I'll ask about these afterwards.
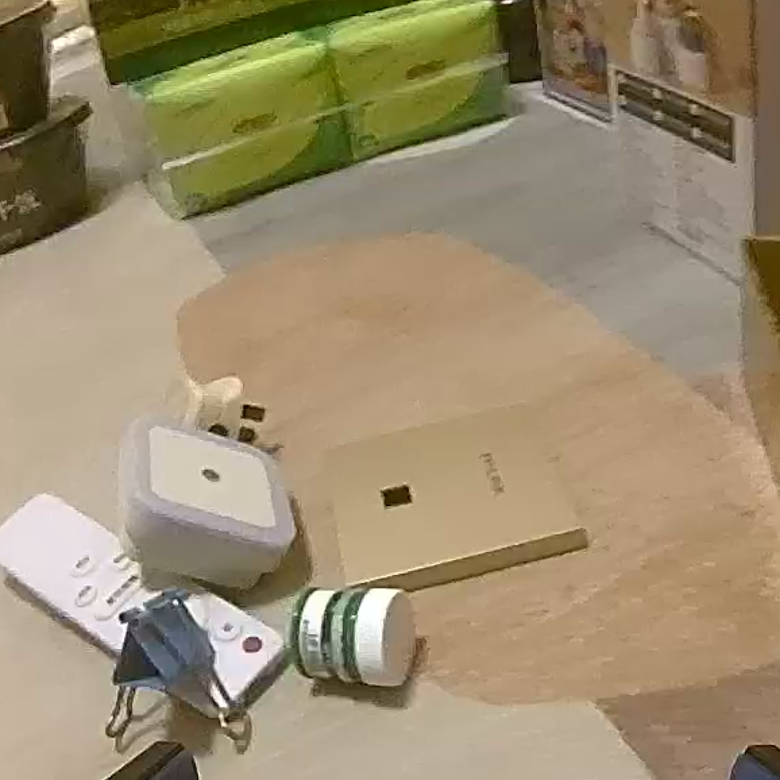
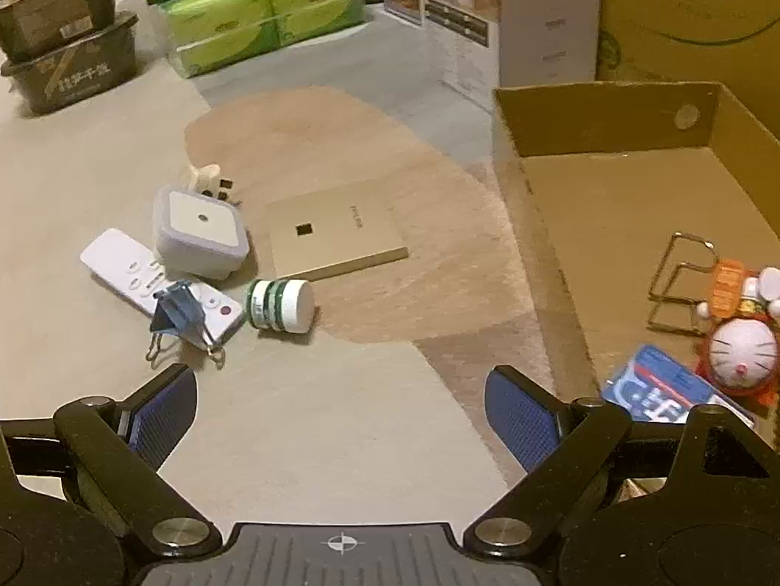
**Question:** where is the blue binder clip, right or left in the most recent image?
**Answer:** Left.

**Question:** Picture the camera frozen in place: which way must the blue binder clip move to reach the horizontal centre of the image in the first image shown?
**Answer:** Right.

